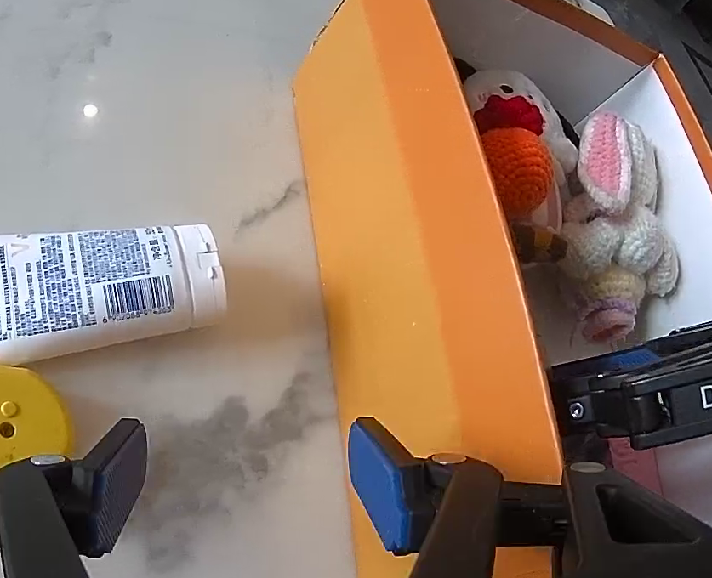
Query: distance from the orange box at (412, 258) to the white tube at (80, 292)?
Result: About 12.2 centimeters.
Query: Work out how far pixel (146, 340) is from the camera's viewpoint.
Result: About 24.3 centimeters.
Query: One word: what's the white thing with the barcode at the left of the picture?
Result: Tube
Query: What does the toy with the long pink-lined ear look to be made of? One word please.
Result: Yarn
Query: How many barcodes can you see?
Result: There is one barcode.
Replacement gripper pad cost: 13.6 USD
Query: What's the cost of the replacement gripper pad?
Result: 13.6 USD
